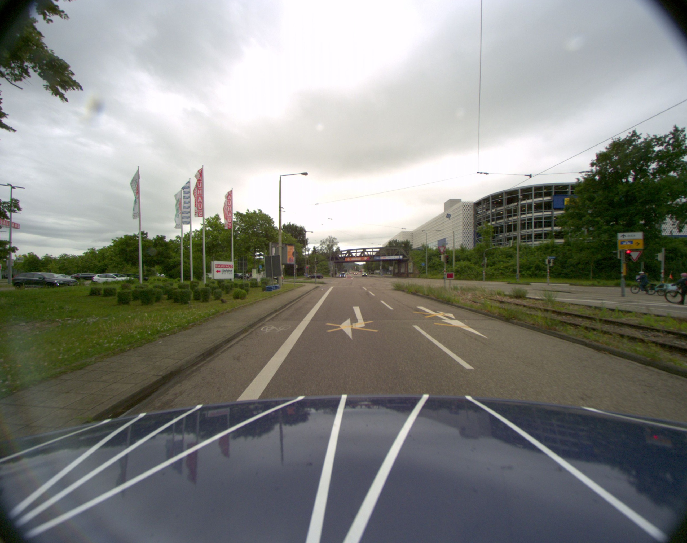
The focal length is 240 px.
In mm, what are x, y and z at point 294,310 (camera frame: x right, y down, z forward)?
(-2151, 1576, 10392)

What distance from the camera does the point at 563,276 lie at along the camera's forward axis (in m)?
39.4

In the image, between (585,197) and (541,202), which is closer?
(585,197)

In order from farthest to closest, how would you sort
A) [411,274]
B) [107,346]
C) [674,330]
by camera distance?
1. [411,274]
2. [674,330]
3. [107,346]

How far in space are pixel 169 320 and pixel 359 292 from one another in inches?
529

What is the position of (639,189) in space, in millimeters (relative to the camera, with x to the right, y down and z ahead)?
(39123, -11201, 32047)

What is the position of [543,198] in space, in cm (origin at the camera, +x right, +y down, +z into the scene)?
(6183, -2336, 7510)

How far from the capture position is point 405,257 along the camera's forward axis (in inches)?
2655

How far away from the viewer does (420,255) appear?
6164 centimetres

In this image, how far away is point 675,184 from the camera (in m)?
29.3

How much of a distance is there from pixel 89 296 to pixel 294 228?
209ft

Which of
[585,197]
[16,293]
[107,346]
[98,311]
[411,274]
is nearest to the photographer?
[107,346]

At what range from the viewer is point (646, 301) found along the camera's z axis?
14.3 m

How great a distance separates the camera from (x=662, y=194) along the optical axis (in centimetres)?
2945

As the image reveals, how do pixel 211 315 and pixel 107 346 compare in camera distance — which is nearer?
pixel 107 346

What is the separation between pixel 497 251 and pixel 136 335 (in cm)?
5847

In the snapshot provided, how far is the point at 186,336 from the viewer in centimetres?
598

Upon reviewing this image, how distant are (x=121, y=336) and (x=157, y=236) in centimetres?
3663

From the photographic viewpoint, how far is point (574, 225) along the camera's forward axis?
3786 centimetres

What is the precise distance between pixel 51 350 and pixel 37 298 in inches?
528

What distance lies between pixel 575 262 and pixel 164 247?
61.4 metres

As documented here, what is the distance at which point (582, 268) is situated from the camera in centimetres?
4027

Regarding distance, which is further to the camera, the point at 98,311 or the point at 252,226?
the point at 252,226
